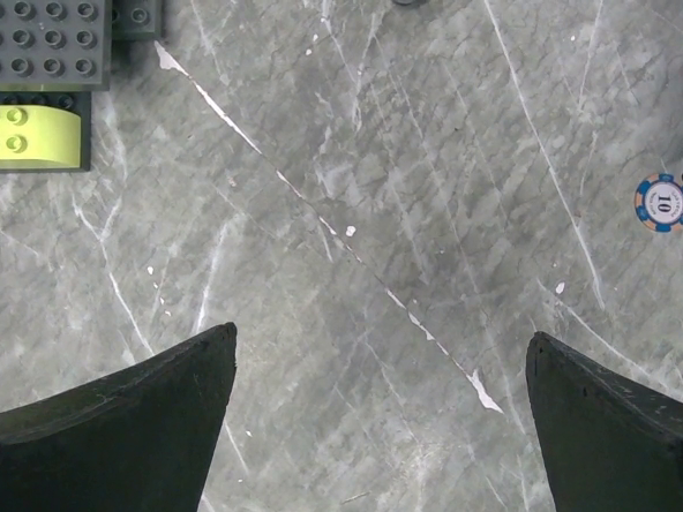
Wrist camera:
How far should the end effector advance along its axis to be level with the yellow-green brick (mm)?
around 160 mm

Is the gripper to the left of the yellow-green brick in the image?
no

